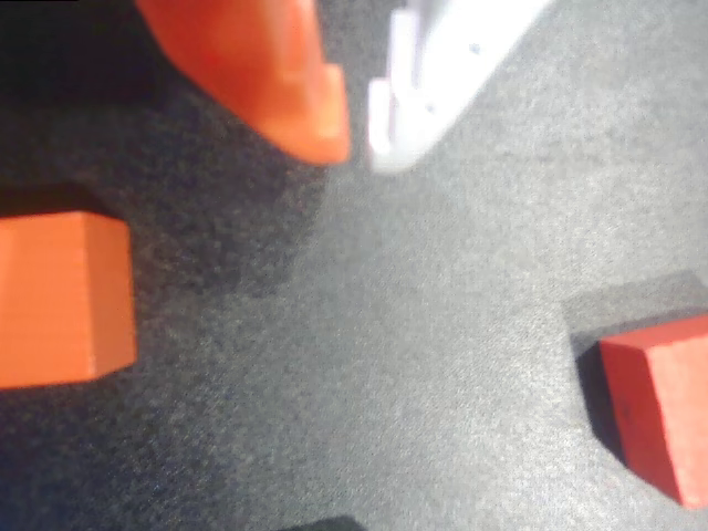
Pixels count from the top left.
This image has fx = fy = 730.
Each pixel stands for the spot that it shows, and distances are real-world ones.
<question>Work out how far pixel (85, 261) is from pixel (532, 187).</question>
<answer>9.2 cm</answer>
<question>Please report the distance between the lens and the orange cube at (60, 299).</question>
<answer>12.6 cm</answer>
